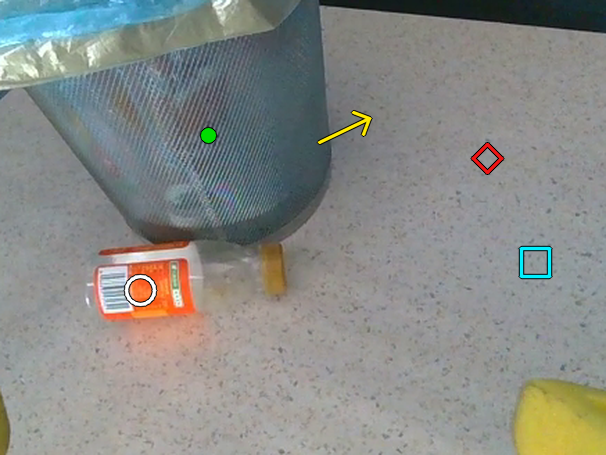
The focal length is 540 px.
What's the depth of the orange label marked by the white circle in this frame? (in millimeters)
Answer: 409mm
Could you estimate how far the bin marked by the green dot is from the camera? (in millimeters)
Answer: 357mm
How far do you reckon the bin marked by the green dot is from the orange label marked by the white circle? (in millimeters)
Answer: 136mm
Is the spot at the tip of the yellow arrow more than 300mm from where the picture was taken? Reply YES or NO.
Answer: YES
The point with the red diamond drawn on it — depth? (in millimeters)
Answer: 504mm
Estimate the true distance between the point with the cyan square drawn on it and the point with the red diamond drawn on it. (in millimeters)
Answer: 113mm
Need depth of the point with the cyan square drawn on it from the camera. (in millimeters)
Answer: 435mm
